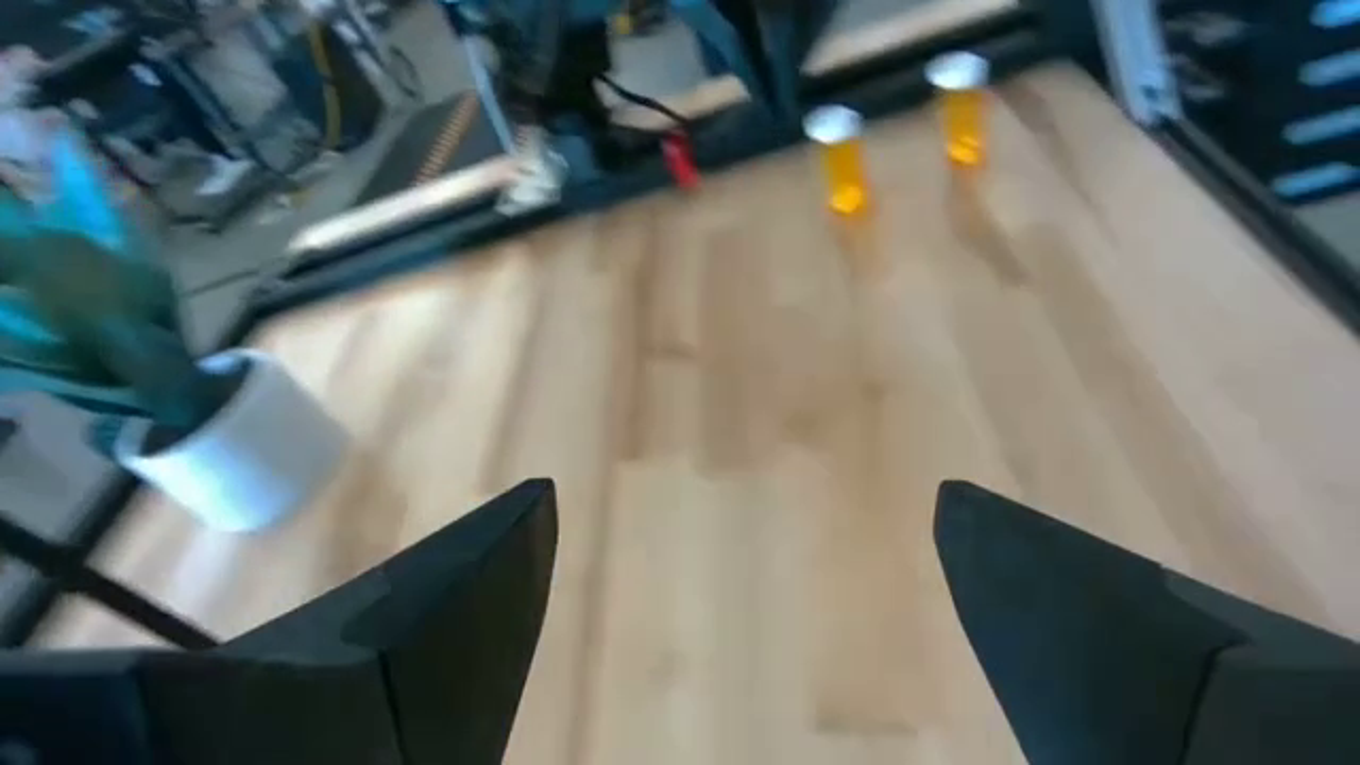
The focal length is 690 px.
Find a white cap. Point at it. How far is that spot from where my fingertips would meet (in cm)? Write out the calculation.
Where the fingertips would meet: pixel (750, 509), depth ≈ 11.0 cm
White cap: pixel (834, 124), depth ≈ 40.3 cm
Ahead = object depth − fingertip depth = 40.3 − 11.0 = 29.3 cm
Right of the fingertips ≈ 7.7 cm
Down from the fingertips ≈ -17.4 cm
Straight-line distance = √(ahead² + right² + down²) = √(29.3² + 7.7² + (-17.4)²) = 34.9 cm
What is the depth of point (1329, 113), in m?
0.48
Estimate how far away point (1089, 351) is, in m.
0.30
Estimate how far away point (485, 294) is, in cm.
53.5
